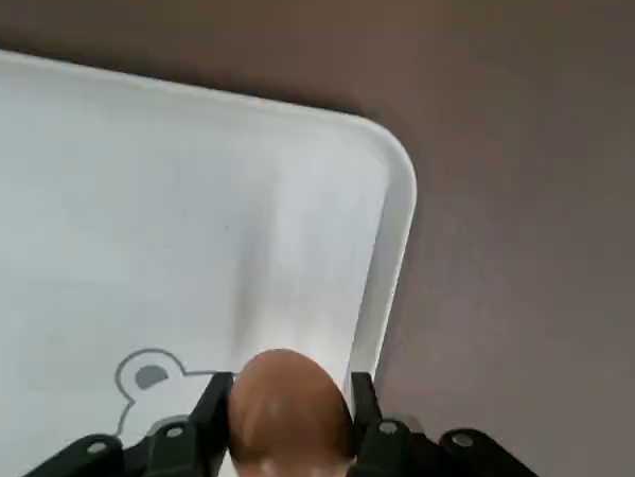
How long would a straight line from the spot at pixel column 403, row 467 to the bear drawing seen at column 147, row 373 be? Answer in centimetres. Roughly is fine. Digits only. 14
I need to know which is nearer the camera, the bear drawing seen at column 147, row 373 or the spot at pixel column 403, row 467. spot at pixel column 403, row 467
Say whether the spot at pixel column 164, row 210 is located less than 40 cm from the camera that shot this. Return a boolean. true
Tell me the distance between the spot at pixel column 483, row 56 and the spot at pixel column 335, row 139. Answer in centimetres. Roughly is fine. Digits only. 8
